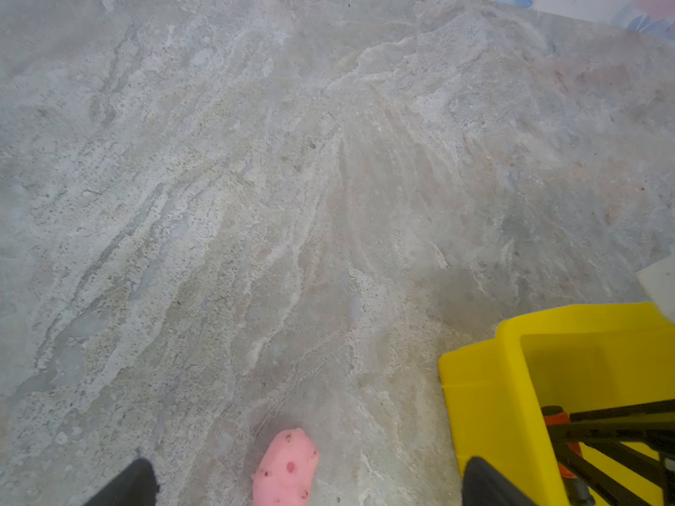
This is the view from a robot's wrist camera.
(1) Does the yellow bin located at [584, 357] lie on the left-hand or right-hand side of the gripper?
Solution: Hmm, right.
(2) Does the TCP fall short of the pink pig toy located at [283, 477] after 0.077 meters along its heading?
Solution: No.
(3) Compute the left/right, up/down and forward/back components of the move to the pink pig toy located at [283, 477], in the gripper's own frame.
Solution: The gripper should go 1.2 centimeters to the left, 6.6 centimeters down and 4.6 centimeters forward.
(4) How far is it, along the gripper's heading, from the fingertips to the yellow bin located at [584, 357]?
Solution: Still 14.5 centimeters.
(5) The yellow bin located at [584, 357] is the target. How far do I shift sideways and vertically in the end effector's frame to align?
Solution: In the gripper frame, pointing the fingers straight at the yellow bin located at [584, 357] calls for a shift of 22.6 centimeters to the right and 7.4 centimeters down.
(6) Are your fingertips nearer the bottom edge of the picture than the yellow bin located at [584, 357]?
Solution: Yes.
